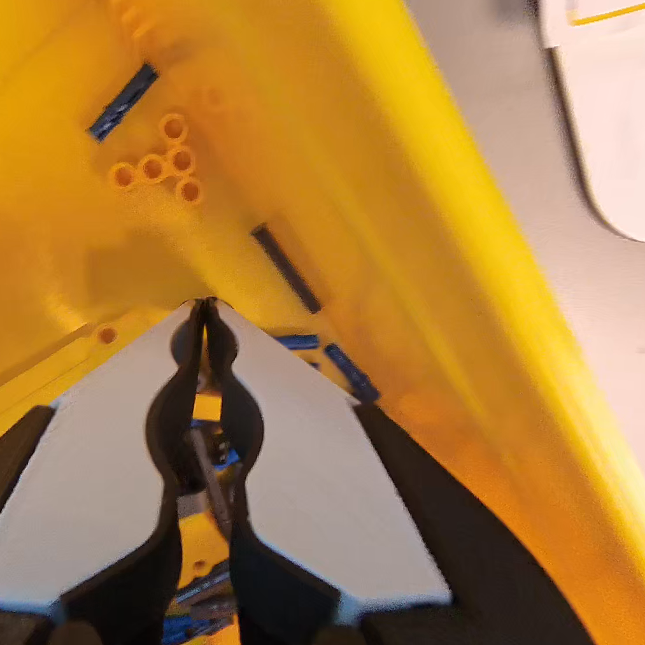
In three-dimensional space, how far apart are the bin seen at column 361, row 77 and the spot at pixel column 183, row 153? 92mm
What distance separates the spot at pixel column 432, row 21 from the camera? 152mm
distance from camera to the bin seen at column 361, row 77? 55mm
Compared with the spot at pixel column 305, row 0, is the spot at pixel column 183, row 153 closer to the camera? no
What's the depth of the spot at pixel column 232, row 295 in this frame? 152mm
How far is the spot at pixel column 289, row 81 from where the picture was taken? 71mm
